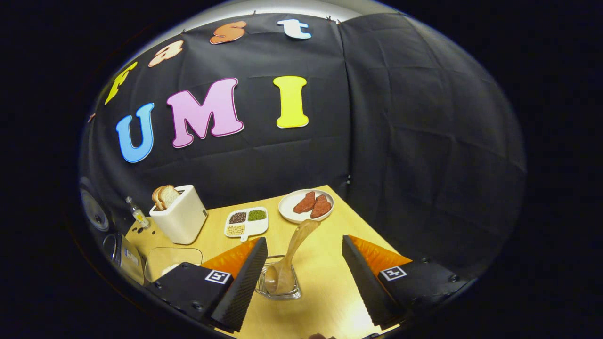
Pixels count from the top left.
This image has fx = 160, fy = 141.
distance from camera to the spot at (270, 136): 67.7 cm
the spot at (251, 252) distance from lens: 10.6 cm
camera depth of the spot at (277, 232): 42.9 cm
